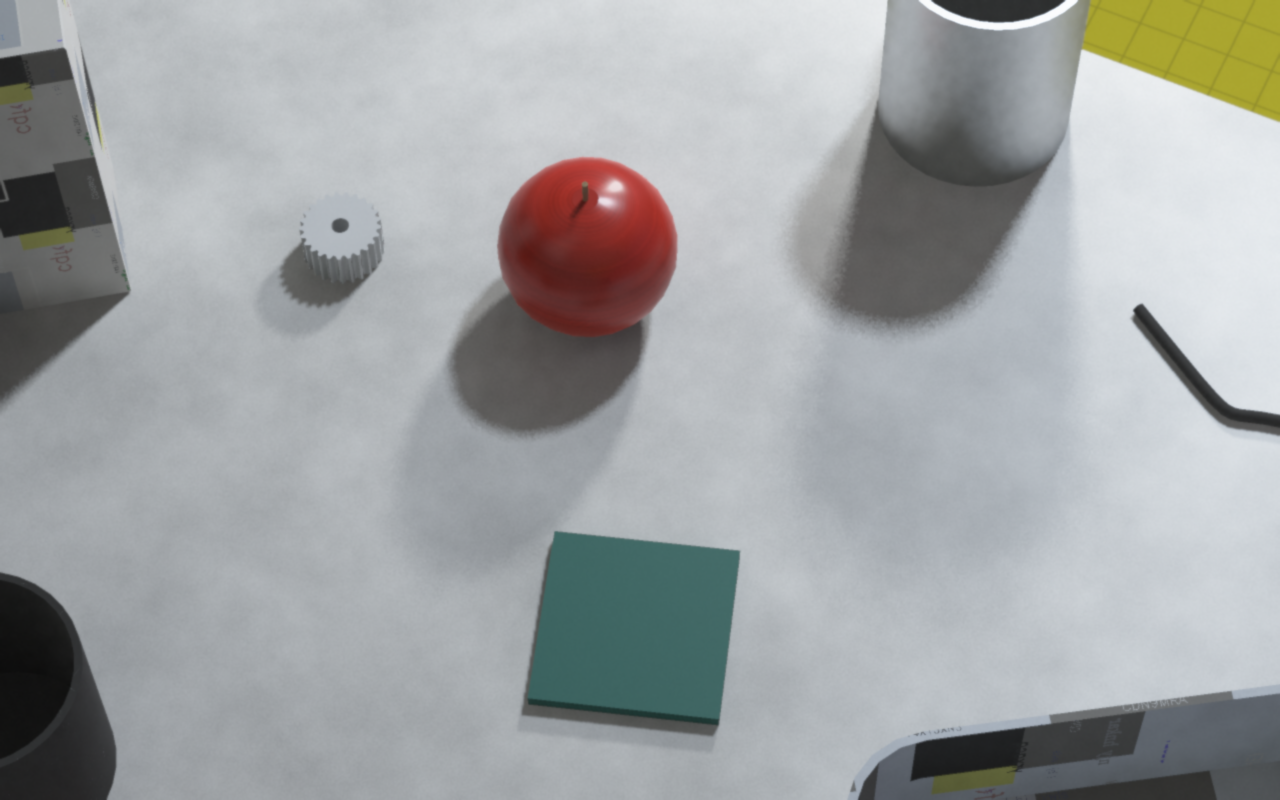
Taking depth into account, the point at (36,798) and the tile @ (635,628) are 24 cm apart.
The tile @ (635,628) sits 123 cm from the camera.
Seen from the camera, the point at (1019,725) lies at a depth of 114 cm.
From where the picture was taken, the point at (922,779) is about 116 cm away.
The camera sees the point at (55,158) at a depth of 123 cm.
